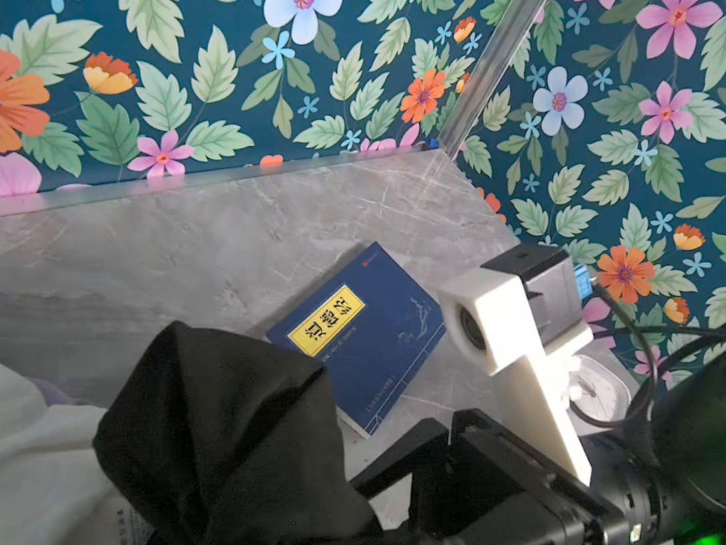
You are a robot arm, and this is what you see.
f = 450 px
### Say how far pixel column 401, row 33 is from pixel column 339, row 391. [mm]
Roughly 420mm

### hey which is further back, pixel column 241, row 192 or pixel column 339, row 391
Pixel column 241, row 192

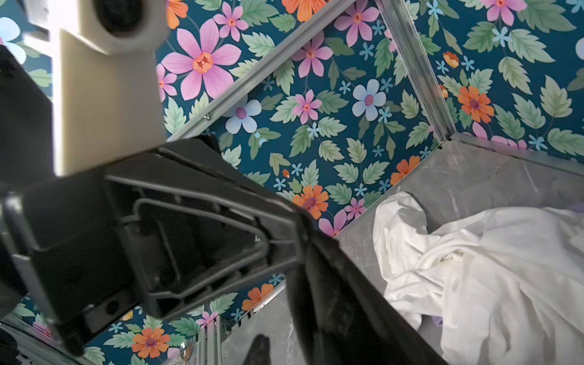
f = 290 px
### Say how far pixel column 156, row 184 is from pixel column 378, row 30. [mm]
Roughly 668mm

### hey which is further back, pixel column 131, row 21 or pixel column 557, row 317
Pixel column 557, row 317

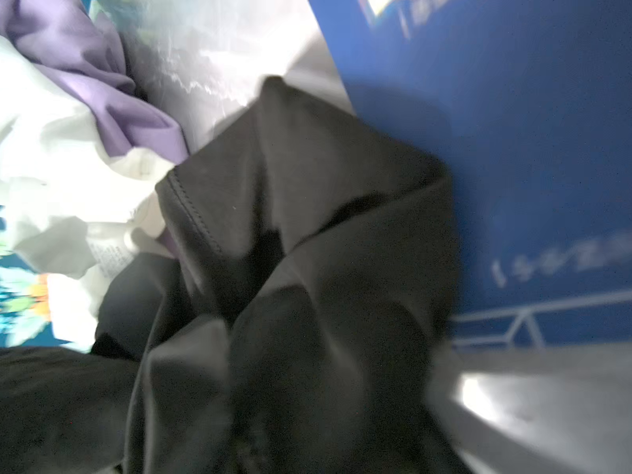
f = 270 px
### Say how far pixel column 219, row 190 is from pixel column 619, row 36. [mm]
Roughly 110mm

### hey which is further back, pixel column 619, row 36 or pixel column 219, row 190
Pixel column 219, row 190

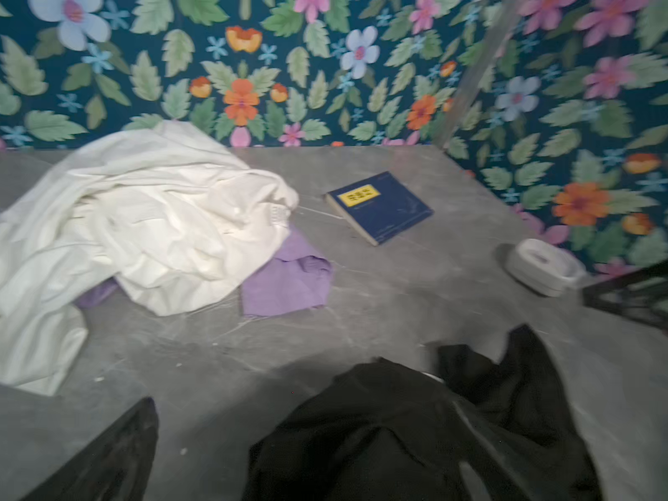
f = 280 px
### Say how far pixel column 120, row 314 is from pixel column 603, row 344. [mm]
Roughly 647mm

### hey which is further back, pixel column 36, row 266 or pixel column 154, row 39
Pixel column 154, row 39

